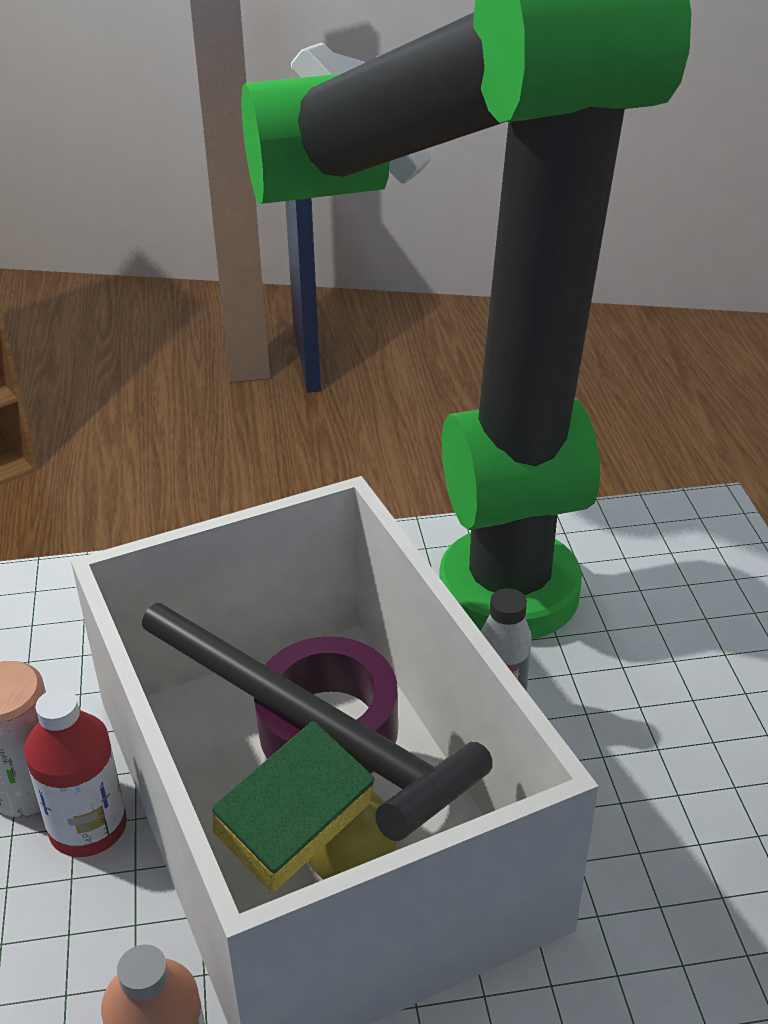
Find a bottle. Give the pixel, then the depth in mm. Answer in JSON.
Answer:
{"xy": [74, 777], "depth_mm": 910}

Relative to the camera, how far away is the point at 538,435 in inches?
40.44

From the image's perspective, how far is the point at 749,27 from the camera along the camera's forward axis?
305.8 centimetres

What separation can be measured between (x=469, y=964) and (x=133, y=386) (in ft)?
8.469

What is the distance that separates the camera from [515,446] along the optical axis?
103.7cm

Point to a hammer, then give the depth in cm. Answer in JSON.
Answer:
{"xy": [346, 731], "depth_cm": 87.9}

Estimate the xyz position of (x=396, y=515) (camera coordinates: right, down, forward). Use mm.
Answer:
(29, 8, 2816)

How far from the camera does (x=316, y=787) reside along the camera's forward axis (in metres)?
0.839

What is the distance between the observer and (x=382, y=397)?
3.204 m

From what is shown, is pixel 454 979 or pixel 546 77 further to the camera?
pixel 454 979

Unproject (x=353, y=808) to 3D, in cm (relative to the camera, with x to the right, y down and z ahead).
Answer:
(-2.1, 20.7, 85.1)

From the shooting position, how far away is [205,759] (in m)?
1.041

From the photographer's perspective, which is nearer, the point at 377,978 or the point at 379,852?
the point at 377,978

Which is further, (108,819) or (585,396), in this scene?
(585,396)

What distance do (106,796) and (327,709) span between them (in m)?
0.196

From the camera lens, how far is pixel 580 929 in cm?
91.4

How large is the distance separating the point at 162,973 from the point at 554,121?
608mm

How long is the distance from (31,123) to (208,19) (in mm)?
1013

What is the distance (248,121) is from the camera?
1.088 meters
